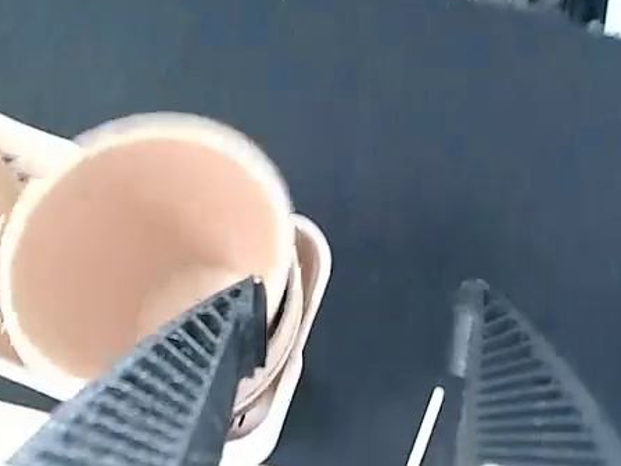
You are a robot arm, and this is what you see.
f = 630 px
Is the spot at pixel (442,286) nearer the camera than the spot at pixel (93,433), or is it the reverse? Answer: The spot at pixel (93,433)
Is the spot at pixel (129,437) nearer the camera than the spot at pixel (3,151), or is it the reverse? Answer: The spot at pixel (129,437)
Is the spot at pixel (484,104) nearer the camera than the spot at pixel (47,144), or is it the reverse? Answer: The spot at pixel (47,144)
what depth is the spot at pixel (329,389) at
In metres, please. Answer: 0.342 m
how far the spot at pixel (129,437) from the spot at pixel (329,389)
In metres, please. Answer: 0.261 m
